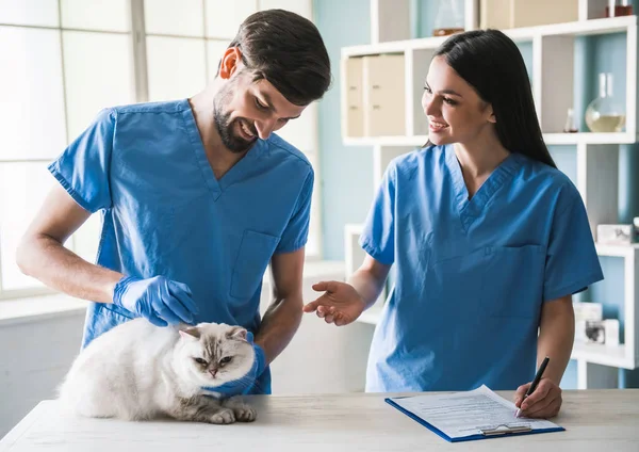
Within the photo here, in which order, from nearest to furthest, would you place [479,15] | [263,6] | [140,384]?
[140,384] < [479,15] < [263,6]

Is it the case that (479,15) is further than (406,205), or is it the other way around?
(479,15)

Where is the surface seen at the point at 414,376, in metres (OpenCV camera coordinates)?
(0.23, 0.36, 1.83)

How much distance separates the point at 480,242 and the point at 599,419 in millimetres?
492

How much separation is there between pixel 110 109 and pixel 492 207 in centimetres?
90

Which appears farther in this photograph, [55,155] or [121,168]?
[55,155]

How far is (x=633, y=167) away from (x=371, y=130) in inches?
45.5

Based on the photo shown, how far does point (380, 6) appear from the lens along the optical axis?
353cm

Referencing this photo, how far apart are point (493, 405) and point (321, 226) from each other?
2.86m

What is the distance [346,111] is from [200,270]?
7.02 feet

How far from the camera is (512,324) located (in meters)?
1.79

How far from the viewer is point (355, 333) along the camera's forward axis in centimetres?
405

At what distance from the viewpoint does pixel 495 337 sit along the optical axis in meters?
1.80

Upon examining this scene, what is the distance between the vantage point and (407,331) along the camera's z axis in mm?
1834

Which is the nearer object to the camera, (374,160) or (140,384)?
(140,384)

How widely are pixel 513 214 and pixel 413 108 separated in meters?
1.68

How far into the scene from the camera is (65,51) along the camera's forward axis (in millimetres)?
3516

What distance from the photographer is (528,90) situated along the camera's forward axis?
1799 millimetres

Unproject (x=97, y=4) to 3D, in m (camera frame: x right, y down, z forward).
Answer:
(-1.03, -1.02, 3.57)

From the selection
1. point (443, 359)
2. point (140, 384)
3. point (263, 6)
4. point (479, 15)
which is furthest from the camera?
point (263, 6)

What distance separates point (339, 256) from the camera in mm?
4363

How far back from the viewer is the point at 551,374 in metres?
1.69

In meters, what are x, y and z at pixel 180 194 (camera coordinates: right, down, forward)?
(-0.30, -0.07, 1.65)
